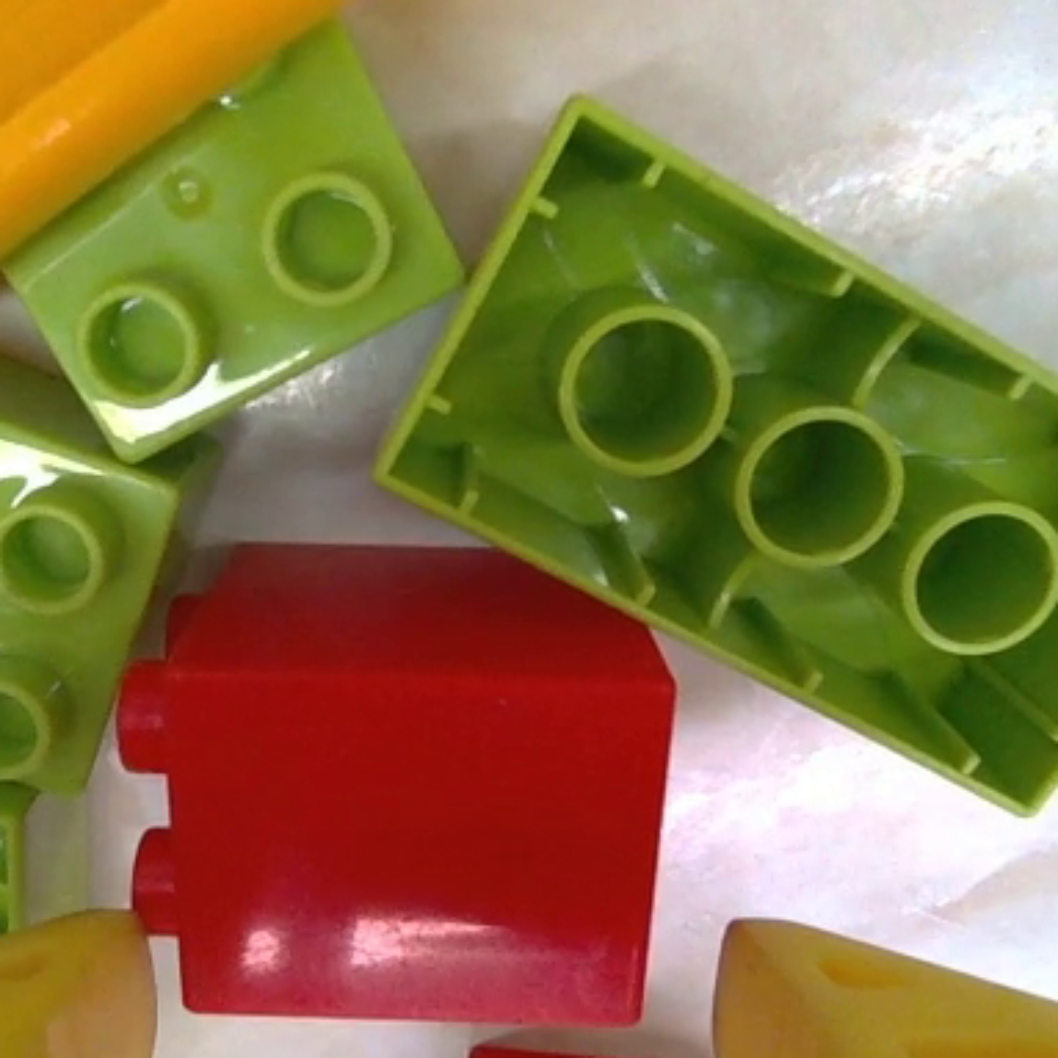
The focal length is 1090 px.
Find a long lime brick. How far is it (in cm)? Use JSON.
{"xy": [819, 468], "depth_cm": 9.3}
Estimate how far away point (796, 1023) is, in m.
0.075
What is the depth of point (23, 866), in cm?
9.7
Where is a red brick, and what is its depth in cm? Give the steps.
Pixel: (404, 772)
Opposite edges: (164, 775), (664, 792)
Size in the image = sqrt((664 - 164)**2 + (792 - 775)**2) = 500 px
Physical size ~ 3.8 cm
Distance = focal length * physical size / size in the image = 1090 * 3.8 / 500 = 8.3 cm
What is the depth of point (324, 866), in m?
0.086
